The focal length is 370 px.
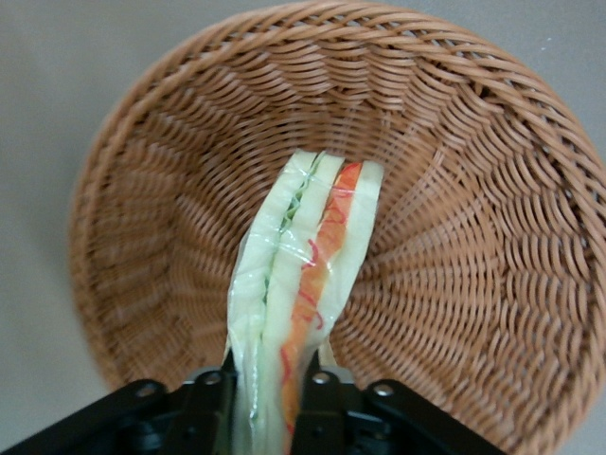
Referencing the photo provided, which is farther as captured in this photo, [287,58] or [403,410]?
[287,58]

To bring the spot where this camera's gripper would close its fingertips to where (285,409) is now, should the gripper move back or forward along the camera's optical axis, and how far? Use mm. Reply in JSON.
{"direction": "back", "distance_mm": 35}

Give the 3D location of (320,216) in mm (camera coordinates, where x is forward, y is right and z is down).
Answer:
(161, 6, -7)

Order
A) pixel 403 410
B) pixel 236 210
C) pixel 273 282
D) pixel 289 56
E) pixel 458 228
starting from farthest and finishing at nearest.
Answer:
1. pixel 236 210
2. pixel 458 228
3. pixel 289 56
4. pixel 273 282
5. pixel 403 410

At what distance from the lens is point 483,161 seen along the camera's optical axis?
196 mm

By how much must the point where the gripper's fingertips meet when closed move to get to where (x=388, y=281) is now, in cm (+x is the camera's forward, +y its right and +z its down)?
(6.6, 6.4, -2.2)

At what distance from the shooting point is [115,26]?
0.774 feet

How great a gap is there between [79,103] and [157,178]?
0.299 ft

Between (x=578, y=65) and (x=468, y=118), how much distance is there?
73 mm

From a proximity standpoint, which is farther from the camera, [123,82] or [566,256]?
[123,82]

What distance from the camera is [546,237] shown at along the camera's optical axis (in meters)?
0.187

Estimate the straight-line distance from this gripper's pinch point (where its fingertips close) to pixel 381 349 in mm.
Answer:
102

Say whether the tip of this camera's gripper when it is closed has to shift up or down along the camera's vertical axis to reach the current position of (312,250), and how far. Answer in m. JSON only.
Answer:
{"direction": "up", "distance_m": 0.045}

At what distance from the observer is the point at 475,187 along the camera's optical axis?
0.684 feet

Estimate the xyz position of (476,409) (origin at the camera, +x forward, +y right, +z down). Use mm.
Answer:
(222, 104, 107)

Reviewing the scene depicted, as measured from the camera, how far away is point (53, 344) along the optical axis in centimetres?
30.5

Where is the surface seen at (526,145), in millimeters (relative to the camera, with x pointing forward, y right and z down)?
(169, 102, -40)

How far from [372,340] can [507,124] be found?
14.9cm

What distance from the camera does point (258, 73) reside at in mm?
189

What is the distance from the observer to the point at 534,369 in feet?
0.657

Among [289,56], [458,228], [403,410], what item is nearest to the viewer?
[403,410]

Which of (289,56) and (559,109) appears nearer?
(559,109)

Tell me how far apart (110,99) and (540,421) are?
0.324 m

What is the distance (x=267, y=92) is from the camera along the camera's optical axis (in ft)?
0.672

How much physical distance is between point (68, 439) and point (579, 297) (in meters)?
0.213

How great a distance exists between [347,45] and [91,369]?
311 millimetres

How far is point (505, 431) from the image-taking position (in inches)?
8.10
